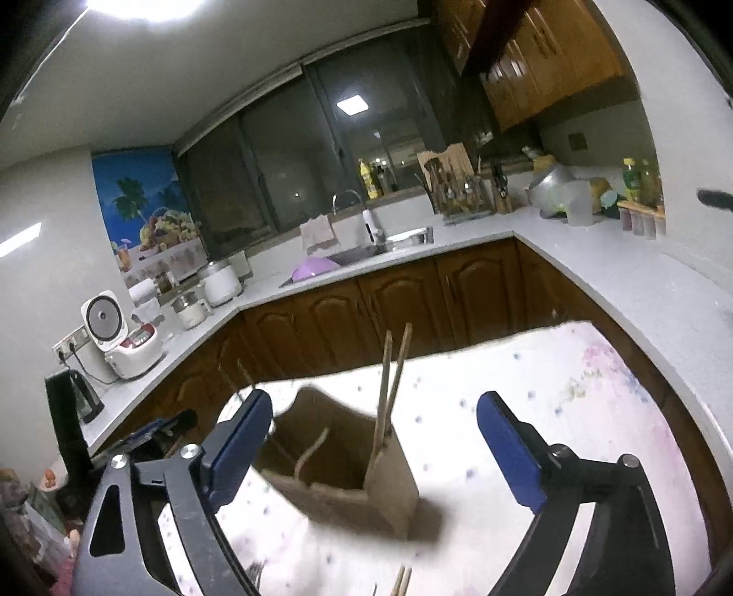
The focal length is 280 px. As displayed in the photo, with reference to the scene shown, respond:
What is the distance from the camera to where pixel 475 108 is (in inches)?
52.37

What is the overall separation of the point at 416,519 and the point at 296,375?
4.687 feet

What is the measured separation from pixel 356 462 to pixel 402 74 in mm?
2037

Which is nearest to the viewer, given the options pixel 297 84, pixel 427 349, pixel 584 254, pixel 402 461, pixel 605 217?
pixel 402 461

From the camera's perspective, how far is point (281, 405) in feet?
1.790

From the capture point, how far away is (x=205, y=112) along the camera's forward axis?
148.9 centimetres

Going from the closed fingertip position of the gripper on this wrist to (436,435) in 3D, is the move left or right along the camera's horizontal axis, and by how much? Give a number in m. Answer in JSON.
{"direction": "right", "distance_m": 0.089}

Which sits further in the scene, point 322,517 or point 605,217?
point 605,217

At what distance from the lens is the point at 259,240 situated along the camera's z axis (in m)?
1.947

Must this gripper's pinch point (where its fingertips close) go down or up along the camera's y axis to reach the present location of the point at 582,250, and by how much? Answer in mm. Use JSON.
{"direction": "up", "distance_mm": 214}

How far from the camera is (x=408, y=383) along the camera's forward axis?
0.476m

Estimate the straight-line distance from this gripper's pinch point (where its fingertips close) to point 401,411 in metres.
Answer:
0.326

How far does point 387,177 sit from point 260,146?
1031 millimetres

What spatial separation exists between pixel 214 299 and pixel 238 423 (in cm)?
177.5

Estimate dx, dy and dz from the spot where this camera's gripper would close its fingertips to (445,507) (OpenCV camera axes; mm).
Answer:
(82, 184, 130)

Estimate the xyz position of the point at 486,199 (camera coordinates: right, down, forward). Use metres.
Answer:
(0.623, -0.628, 1.366)

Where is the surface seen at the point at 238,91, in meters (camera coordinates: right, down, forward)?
(-1.000, -1.660, 1.432)

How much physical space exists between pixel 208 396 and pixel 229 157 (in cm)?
178.8

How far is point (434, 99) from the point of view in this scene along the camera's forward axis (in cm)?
136.9

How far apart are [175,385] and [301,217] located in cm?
140.3

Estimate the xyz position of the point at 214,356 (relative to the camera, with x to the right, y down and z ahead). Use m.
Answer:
(-0.775, 0.208, 1.219)

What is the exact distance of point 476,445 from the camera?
323 mm

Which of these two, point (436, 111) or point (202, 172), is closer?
point (436, 111)

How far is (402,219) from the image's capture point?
5.255 feet

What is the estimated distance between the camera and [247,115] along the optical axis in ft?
5.284

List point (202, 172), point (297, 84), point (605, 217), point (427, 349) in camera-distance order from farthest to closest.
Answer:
point (202, 172) > point (297, 84) > point (427, 349) > point (605, 217)

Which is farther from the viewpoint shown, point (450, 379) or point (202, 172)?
point (202, 172)
